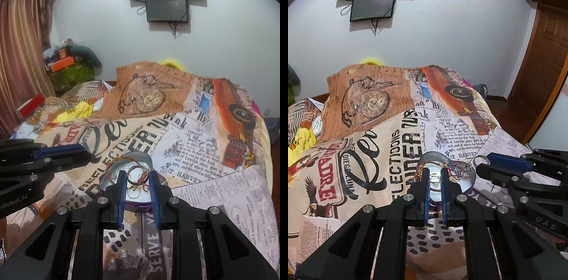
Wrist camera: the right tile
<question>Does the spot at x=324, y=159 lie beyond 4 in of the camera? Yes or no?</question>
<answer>yes</answer>
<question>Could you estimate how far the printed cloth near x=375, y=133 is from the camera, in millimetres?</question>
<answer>320 mm, roughly.</answer>
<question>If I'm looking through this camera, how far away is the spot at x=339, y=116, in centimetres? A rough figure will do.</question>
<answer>About 44 cm from the camera.</answer>
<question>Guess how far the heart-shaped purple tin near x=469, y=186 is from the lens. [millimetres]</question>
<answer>196 mm or so.</answer>
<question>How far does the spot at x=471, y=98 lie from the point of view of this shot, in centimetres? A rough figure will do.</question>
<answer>Somewhere near 63 cm.</answer>
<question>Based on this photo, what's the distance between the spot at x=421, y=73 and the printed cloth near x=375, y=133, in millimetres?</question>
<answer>Around 544 mm.</answer>
